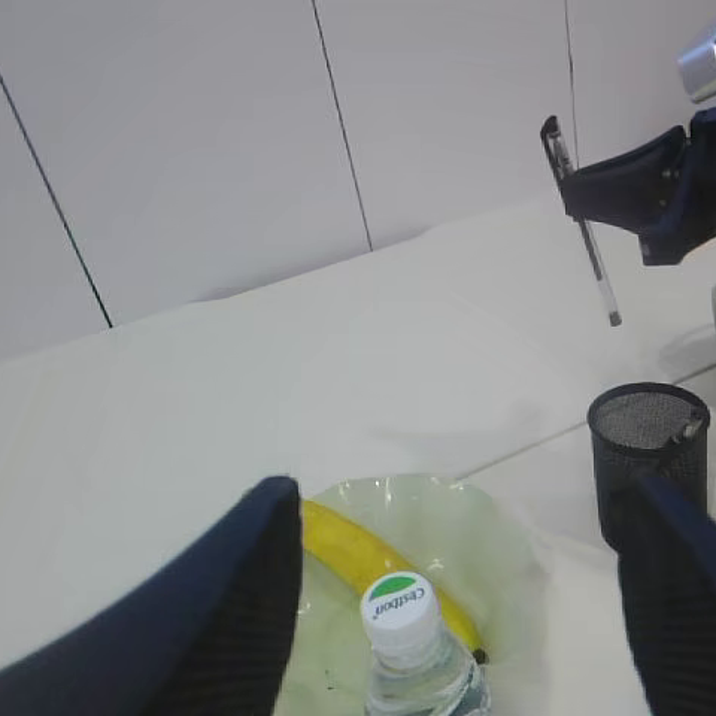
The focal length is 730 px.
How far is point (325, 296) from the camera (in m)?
1.00
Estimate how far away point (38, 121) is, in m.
0.89
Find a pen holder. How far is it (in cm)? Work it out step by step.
Location: (648, 425)
Endpoints: (595, 469), (706, 457)
Apparent size = √((706 - 595)² + (469 - 457)²) = 112 px
Physical size ≈ 7.4 cm
Distance from the camera = focal length · physical size / apparent size = 730 · 7.4 / 112 = 48.2 cm
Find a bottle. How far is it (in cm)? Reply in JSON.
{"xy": [425, 674], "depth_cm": 31.5}
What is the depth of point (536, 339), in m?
0.82
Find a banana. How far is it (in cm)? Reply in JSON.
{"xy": [340, 543], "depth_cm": 52.4}
